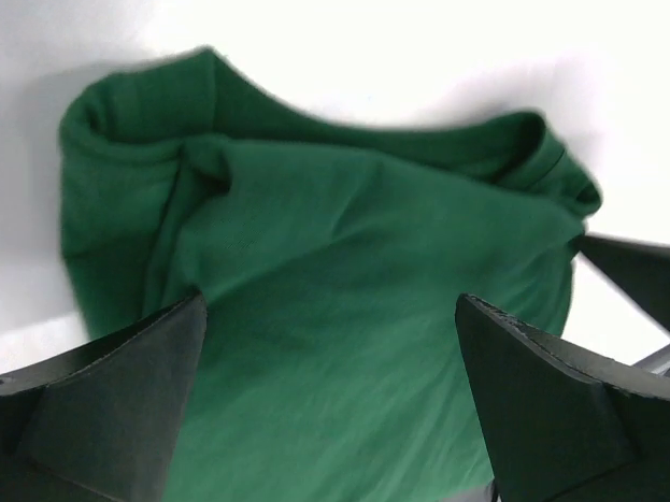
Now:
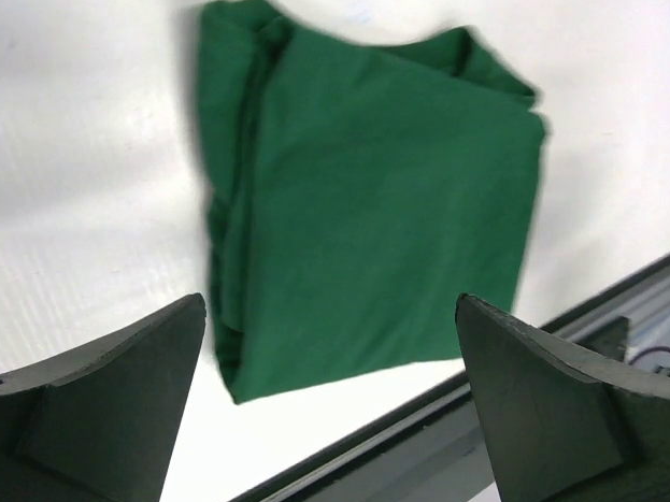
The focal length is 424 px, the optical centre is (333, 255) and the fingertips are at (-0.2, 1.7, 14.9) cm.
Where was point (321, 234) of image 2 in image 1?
[263, 420]
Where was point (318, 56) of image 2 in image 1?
[284, 183]
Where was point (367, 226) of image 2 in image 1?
[334, 395]
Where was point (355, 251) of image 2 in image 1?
[313, 428]
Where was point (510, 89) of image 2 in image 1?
[566, 193]
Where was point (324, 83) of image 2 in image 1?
[290, 218]
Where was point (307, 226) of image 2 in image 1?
[242, 414]
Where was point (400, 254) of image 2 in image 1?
[377, 416]
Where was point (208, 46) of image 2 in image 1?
[75, 176]
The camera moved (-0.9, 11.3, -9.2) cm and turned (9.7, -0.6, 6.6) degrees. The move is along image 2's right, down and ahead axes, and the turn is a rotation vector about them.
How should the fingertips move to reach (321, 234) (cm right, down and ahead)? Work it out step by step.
Same point in image 1: (263, 420)
Lens distortion: small
Corrected for the turn = (263, 420) rotated by (-9.7, 0.6, -6.6) degrees = (287, 517)
Disparity in y = 517 - 234 = 283 px
Pixels from centre = 517 - 255 = 262 px
Depth = (focal length * move down - pixels from centre * move ahead) / disparity = (424 * 11.3 - 262 * (-9.2)) / 283 = (4791.2 - (-2410.4)) / 283 = 7201.6 / 283 = 25.4 cm
Right of the camera = (x - centre x) * depth / focal length = (321 - 333) * 25.4 / 424 = -0.7 cm
Down from the camera = (y - centre y) * depth / focal length = (234 - 255) * 25.4 / 424 = -1.3 cm
From the fingertips = (right, down, depth) - fingertips = (-0.7, -1.3, 25.4) - (-0.2, 1.7, 14.9) = (-0.5, -3.0, 10.5) cm
Between the fingers? no
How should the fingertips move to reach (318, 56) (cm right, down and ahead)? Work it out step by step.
Same point in image 1: (284, 183)
Lens distortion: small
Corrected for the turn = (284, 183) rotated by (-9.7, 0.6, -6.6) degrees = (285, 261)
Disparity in y = 261 - 56 = 205 px
Pixels from centre = 261 - 255 = 6 px
Depth = (focal length * move down - pixels from centre * move ahead) / disparity = (424 * 11.3 - 6 * (-9.2)) / 205 = (4791.2 - (-55.2)) / 205 = 4846.4 / 205 = 23.6 cm
Right of the camera = (x - centre x) * depth / focal length = (318 - 333) * 23.6 / 424 = -0.8 cm
Down from the camera = (y - centre y) * depth / focal length = (56 - 255) * 23.6 / 424 = -11.1 cm
From the fingertips = (right, down, depth) - fingertips = (-0.8, -11.1, 23.6) - (-0.2, 1.7, 14.9) = (-0.6, -12.8, 8.7) cm
Between the fingers? no
